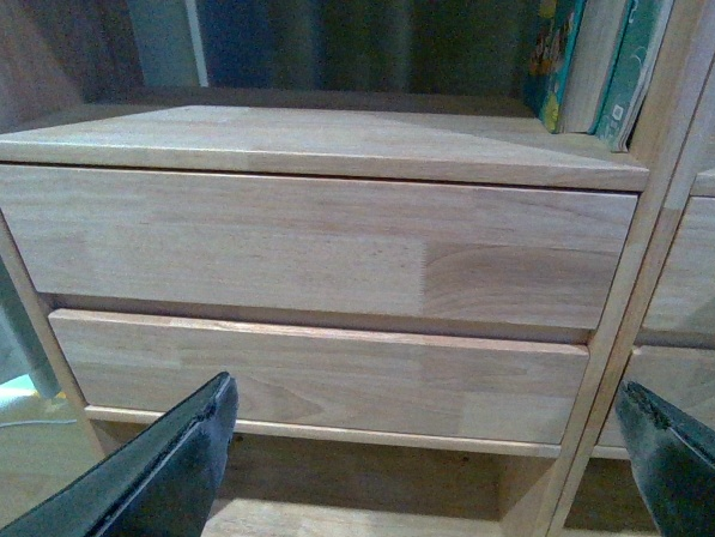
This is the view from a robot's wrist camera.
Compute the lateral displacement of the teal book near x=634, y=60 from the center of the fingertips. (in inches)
Right by 7.7 in

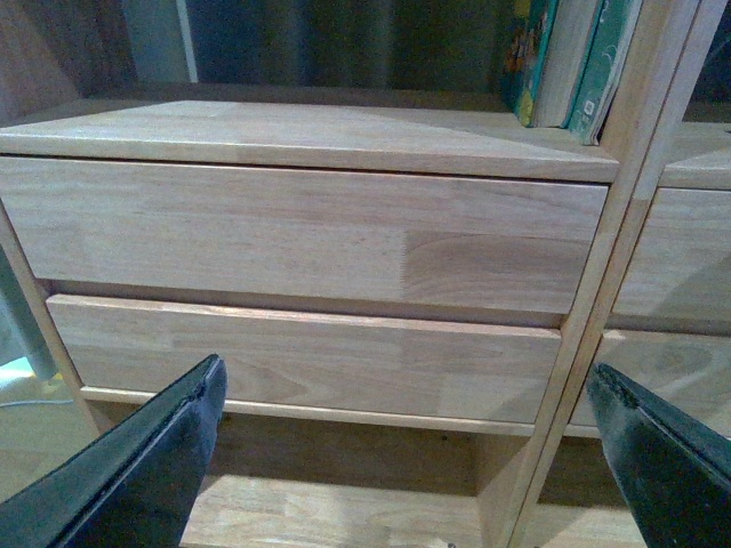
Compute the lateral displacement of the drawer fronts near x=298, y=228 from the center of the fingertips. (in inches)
Left by 2.8 in

